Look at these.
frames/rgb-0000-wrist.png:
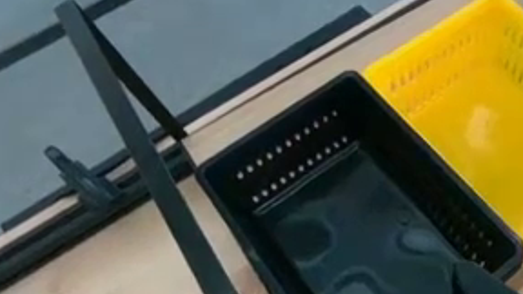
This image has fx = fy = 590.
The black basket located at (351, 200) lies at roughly forty centimetres from the camera.
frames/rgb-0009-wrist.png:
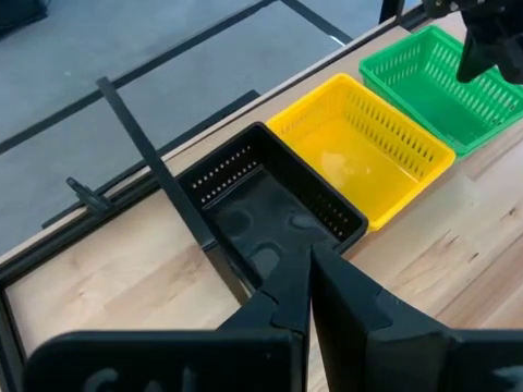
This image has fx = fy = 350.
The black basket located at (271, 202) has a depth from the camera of forty-one centimetres.
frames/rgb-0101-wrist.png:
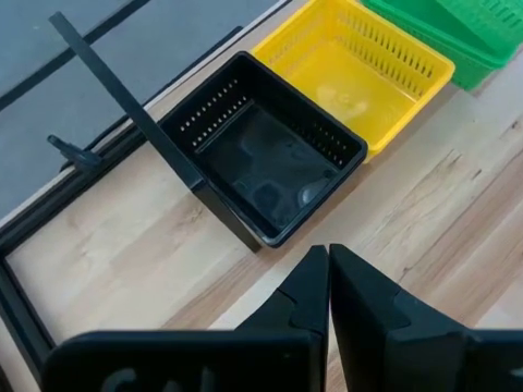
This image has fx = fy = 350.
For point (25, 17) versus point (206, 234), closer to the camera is point (206, 234).
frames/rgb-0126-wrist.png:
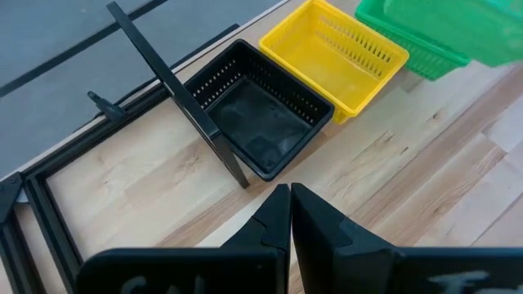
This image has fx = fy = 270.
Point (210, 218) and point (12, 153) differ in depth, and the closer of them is point (210, 218).
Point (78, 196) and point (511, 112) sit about sixty-seven centimetres from each other.
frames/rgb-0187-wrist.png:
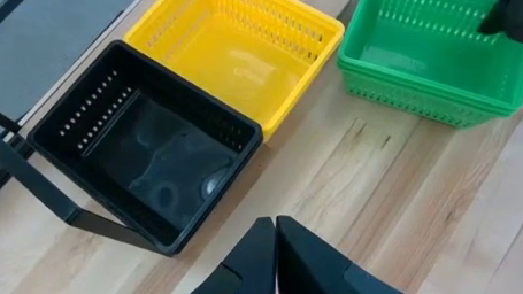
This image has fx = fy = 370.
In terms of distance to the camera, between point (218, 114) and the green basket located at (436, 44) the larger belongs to the green basket located at (436, 44).
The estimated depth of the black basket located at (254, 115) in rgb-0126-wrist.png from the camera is thirty-eight centimetres.
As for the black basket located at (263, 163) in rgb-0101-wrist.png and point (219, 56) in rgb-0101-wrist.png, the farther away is point (219, 56) in rgb-0101-wrist.png.
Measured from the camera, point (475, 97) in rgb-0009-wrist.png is forty-two centimetres away.
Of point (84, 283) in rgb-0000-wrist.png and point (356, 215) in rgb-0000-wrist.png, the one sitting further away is point (84, 283) in rgb-0000-wrist.png.
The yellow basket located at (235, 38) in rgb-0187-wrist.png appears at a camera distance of forty-one centimetres.
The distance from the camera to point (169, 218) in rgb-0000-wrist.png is twenty-five centimetres.
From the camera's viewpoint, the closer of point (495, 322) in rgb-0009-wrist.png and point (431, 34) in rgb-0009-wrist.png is point (495, 322) in rgb-0009-wrist.png.
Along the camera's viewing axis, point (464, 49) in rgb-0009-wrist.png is thirty-five centimetres out.
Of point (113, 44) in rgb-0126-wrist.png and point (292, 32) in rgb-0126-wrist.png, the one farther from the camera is point (113, 44) in rgb-0126-wrist.png.
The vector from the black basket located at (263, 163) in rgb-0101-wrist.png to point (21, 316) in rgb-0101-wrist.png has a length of thirty centimetres.
